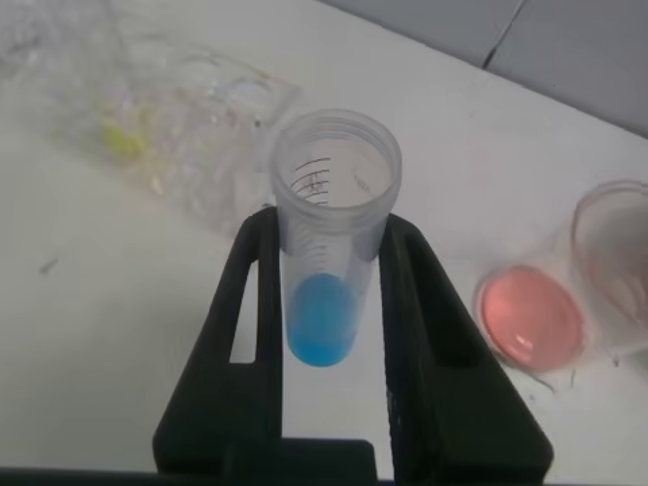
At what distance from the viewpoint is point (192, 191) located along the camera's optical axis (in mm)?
308

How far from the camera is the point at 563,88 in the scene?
0.393 meters

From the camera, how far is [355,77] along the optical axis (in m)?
0.382

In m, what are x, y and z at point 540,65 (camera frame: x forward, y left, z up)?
(0.386, -0.183, 0.151)

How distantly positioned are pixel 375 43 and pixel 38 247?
32.6cm

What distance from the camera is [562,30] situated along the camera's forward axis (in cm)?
35.7

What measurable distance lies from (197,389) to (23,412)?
0.228 meters

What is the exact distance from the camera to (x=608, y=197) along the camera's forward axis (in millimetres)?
360

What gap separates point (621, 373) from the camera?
29.5 cm

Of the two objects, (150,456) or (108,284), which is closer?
(150,456)

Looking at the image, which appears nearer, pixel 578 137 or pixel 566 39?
pixel 566 39

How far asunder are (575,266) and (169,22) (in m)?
0.389

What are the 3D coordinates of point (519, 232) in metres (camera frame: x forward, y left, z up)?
(0.334, -0.143, 0.007)

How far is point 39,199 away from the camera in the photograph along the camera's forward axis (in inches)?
11.46

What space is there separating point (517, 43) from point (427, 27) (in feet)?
0.254

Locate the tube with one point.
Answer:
(330, 255)

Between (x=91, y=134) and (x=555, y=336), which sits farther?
(x=91, y=134)

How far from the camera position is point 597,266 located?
329 millimetres
